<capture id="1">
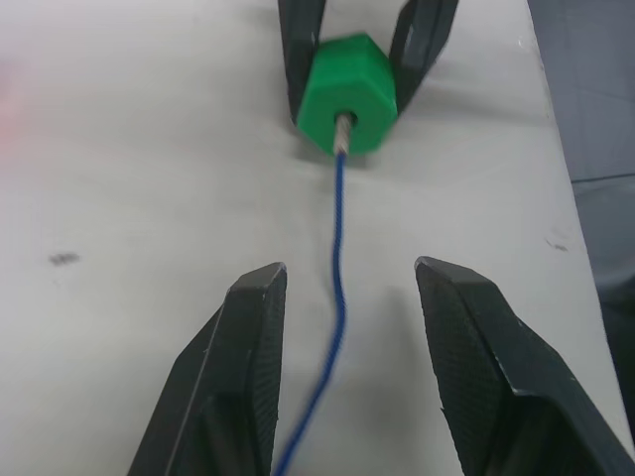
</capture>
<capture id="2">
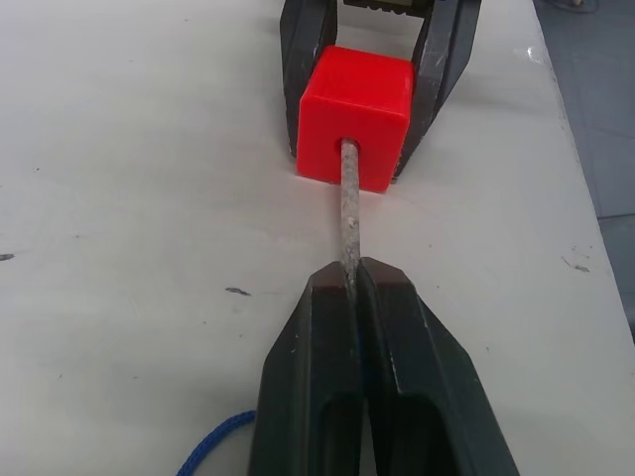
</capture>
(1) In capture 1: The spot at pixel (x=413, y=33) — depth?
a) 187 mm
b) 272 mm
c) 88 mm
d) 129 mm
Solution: d
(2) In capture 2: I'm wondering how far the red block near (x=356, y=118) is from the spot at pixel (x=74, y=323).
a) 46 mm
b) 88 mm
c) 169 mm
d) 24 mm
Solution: b
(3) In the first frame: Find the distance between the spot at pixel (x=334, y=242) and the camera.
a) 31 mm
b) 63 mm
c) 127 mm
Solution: c
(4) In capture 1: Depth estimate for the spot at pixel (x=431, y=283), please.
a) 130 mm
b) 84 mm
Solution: b
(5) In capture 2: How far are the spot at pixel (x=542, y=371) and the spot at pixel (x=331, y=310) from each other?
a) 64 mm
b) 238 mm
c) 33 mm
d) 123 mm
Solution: a
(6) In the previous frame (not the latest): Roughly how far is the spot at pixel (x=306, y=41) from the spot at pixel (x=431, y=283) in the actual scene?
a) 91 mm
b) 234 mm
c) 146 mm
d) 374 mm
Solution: a
